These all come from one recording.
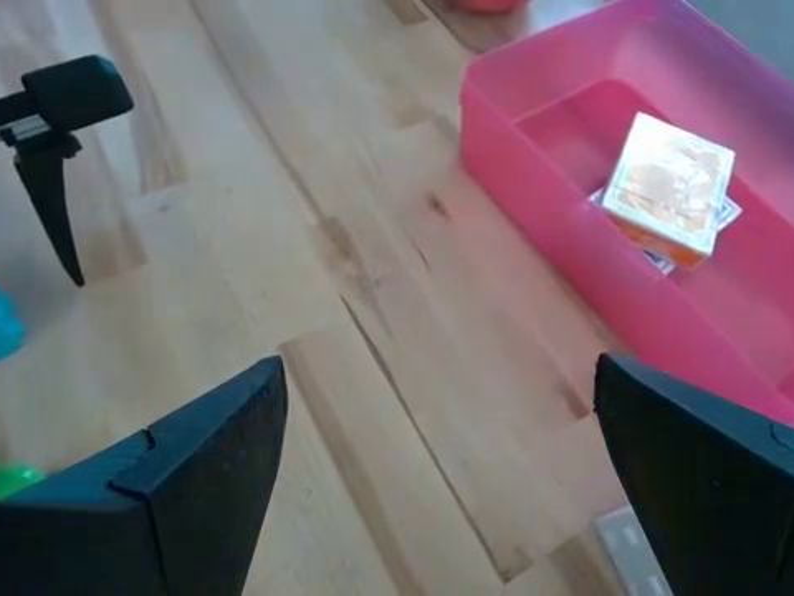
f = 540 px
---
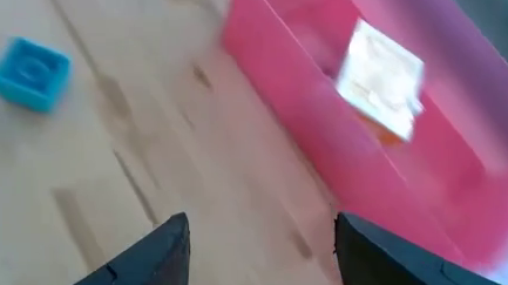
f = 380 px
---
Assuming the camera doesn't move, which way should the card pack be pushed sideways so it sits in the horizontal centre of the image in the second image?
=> left
